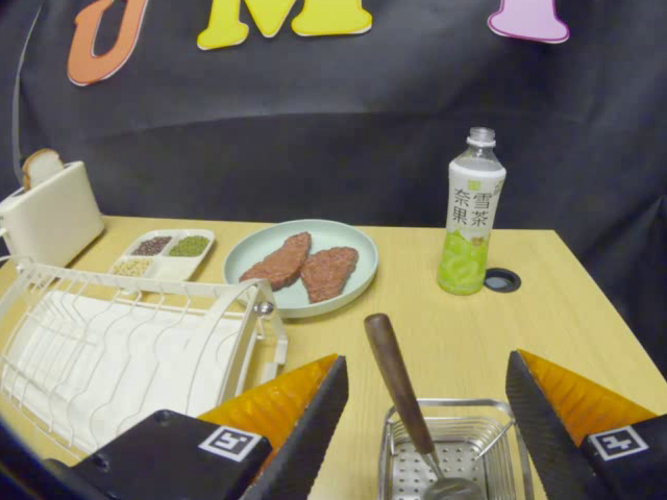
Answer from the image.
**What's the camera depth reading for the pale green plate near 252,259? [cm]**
47.1cm

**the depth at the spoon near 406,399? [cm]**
15.9cm

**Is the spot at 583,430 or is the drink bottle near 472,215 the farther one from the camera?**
the drink bottle near 472,215

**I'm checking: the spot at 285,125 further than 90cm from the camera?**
no

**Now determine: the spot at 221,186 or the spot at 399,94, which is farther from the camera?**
the spot at 221,186

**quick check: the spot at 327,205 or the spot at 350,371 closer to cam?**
the spot at 350,371

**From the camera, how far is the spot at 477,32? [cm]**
40.6cm

